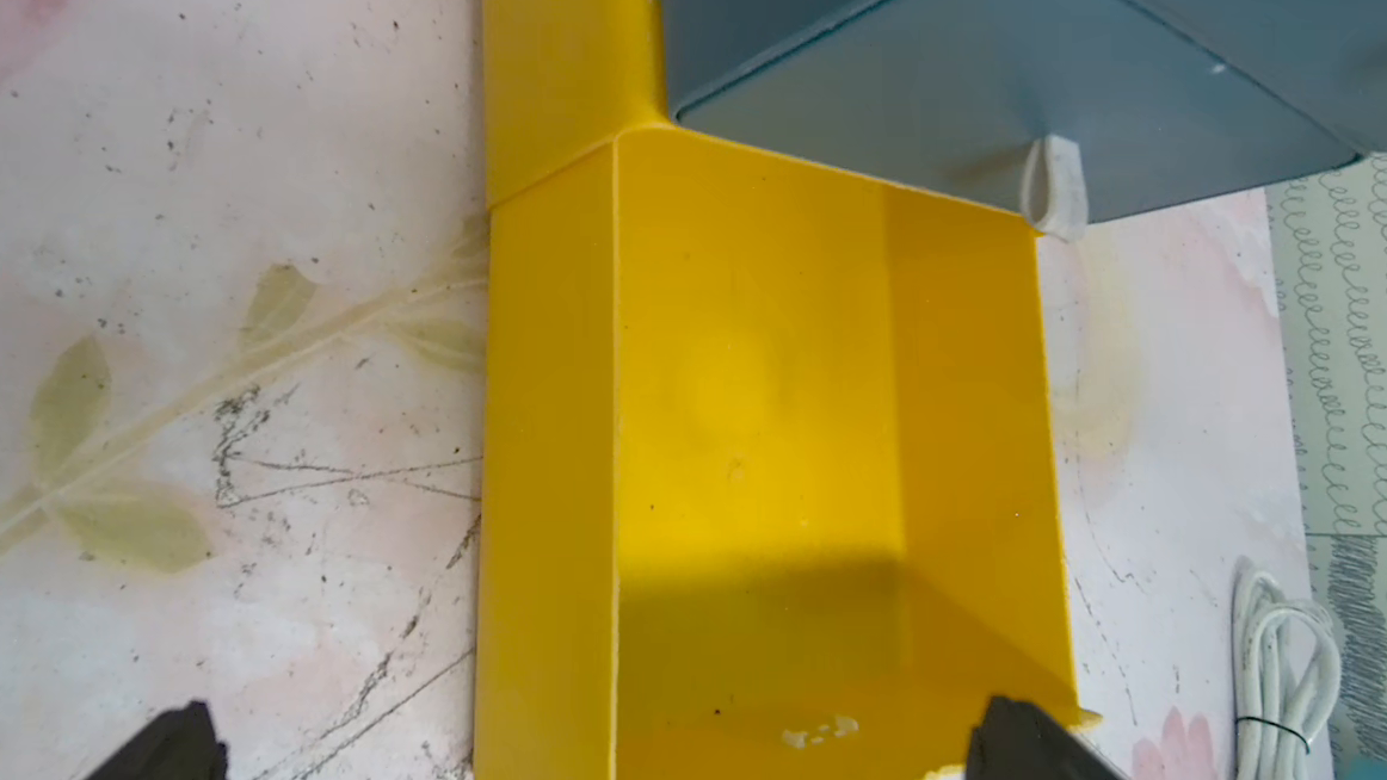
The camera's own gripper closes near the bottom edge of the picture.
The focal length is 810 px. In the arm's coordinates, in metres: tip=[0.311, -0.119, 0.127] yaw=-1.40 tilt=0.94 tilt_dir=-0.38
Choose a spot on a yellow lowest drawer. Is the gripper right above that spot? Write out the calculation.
Yellow lowest drawer: pixel (776, 574)
Spot straight below the gripper: (313, 661)
Gap right in the image ≈ 0.149 m
Gap up in the image ≈ 0.015 m
Image right, in the arm's axes = (cos(yaw), sin(yaw)) = (cos(-1.40), sin(-1.40)) = (0.170, -0.985)
Image up, in the arm's axes = (-sin(yaw), cos(yaw)) = (0.985, 0.170)
Move = gap right × image right + gap up × image up = 0.149 × (0.170, -0.985) + 0.015 × (0.985, 0.170) = (0.040, -0.144) m
Goal = tip + move = (0.311, -0.119) + (0.040, -0.144) = (0.351, -0.263) m
Length of the move = √(0.040² + (-0.144)²) = 0.149 m
Lined up (within 0.02 m)? 0.149 ≥ 0.02, so no
